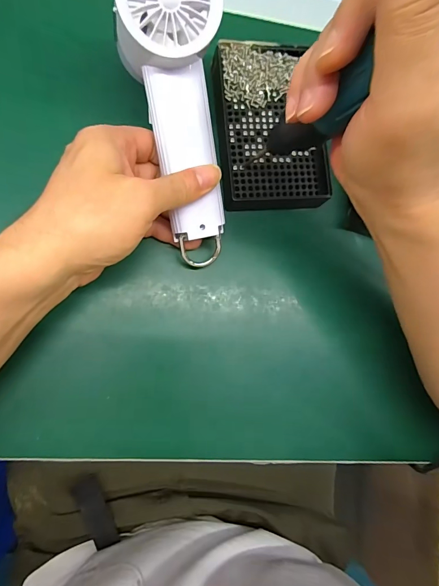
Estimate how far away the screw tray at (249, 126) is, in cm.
28.1
